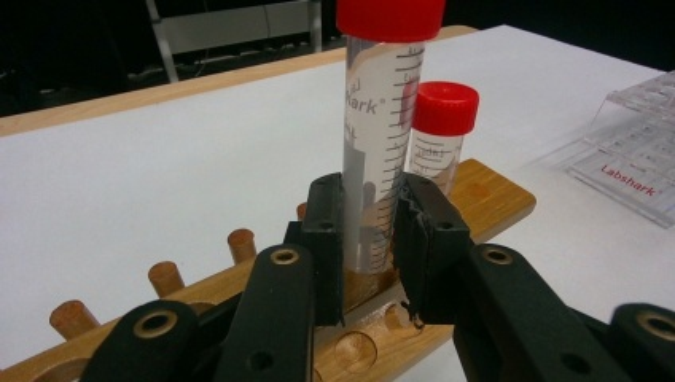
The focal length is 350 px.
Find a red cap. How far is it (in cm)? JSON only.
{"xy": [378, 19], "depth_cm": 6.2}
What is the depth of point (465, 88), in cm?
10.8
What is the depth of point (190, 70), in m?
1.93
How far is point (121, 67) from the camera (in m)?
1.41
